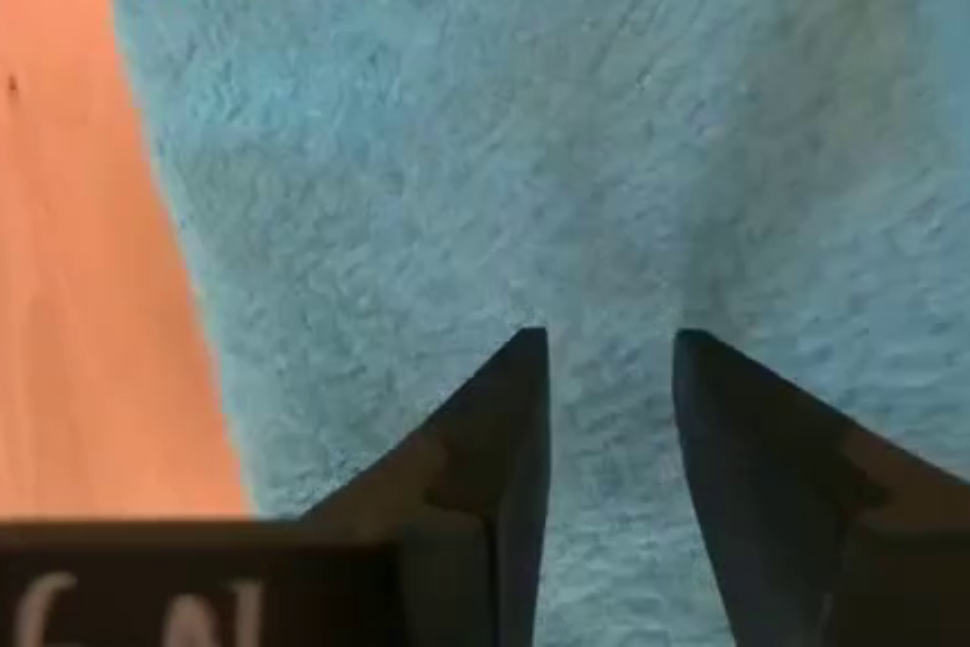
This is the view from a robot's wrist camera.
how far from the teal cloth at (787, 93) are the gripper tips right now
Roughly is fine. around 5 cm
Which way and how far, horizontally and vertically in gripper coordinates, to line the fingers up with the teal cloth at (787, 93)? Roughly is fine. right: 2 cm and up: 4 cm
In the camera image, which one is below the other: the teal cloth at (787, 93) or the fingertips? the fingertips
